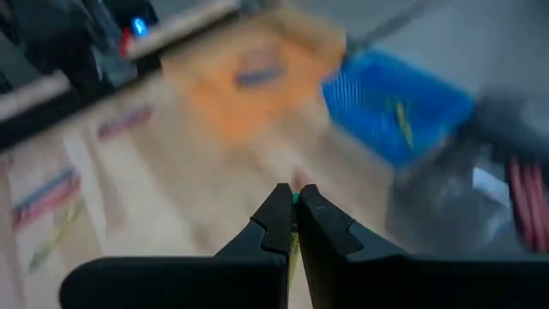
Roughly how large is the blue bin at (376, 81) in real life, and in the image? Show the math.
True size ≈ 16.0 cm
Opposite edges: (343, 66), (442, 138)
Size in pixels = √((442 − 343)² + (138 − 66)²) = 122 px
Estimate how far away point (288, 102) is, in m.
0.44
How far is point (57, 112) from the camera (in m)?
0.49
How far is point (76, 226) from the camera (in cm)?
35.5
